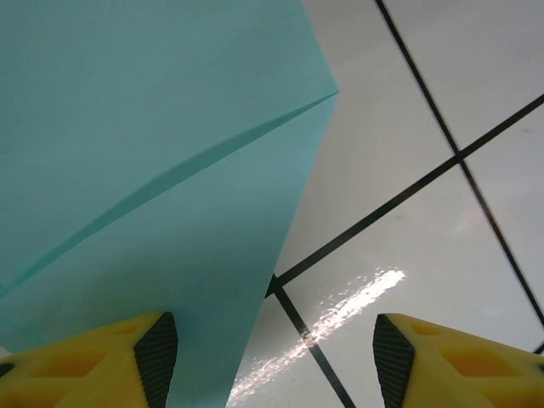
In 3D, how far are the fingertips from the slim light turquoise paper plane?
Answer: 0.08 m
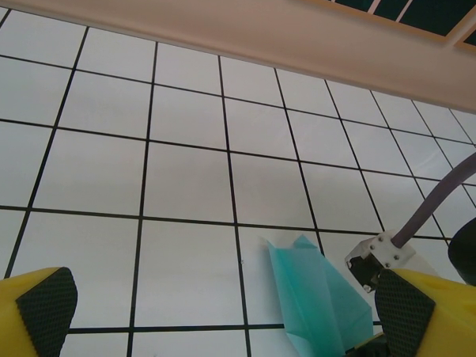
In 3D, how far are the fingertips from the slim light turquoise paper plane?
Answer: 0.24 m
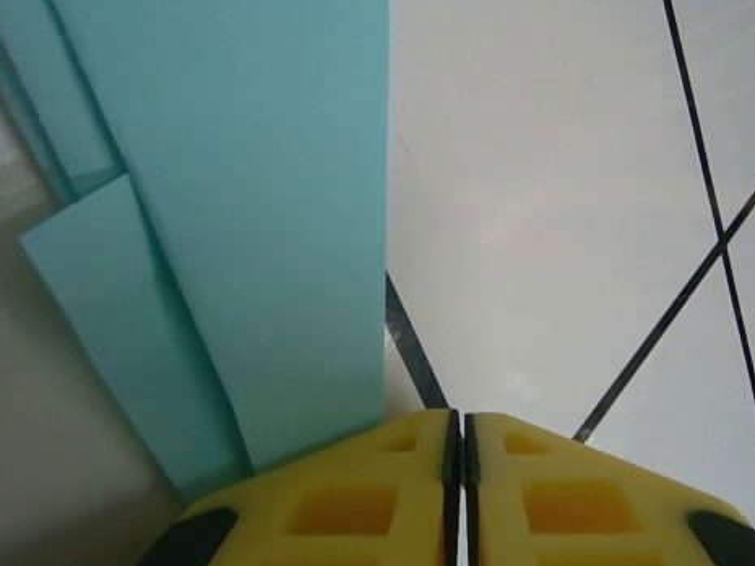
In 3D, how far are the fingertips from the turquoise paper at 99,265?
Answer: 0.05 m
